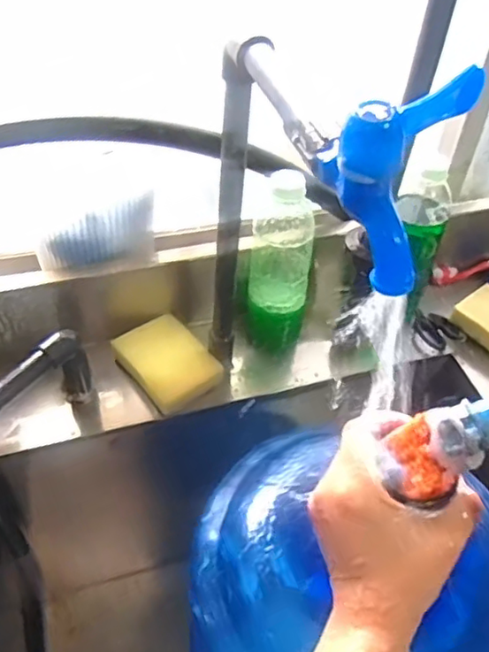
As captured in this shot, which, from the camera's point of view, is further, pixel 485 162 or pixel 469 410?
pixel 485 162

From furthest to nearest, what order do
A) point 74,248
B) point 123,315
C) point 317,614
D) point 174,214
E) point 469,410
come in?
point 174,214
point 123,315
point 74,248
point 317,614
point 469,410

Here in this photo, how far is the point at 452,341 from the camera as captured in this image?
721 millimetres

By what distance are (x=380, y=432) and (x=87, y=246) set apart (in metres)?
0.37

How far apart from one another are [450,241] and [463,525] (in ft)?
1.68

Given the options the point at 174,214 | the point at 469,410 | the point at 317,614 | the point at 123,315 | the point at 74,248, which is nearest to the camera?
the point at 469,410

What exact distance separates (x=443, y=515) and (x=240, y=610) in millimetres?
154

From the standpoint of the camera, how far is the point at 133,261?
65.7 centimetres

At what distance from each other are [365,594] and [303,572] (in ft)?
0.26

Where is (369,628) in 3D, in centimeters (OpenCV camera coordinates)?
(6.8, 16.4, 34.3)

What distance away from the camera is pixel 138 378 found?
2.121 ft

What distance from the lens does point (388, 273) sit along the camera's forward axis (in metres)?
0.30

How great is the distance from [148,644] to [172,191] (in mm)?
587

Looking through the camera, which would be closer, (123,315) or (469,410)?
(469,410)

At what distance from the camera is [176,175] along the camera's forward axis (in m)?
0.77

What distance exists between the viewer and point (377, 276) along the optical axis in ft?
0.98

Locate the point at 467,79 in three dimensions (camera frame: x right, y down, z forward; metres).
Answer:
(0.098, -0.109, 0.269)

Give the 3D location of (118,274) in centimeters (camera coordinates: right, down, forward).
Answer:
(-13.1, -5.4, 63.9)

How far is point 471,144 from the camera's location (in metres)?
0.76

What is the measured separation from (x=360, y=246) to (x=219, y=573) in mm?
324

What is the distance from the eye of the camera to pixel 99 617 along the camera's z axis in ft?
2.68

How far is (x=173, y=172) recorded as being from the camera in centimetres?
76.5

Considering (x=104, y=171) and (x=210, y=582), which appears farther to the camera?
(x=104, y=171)
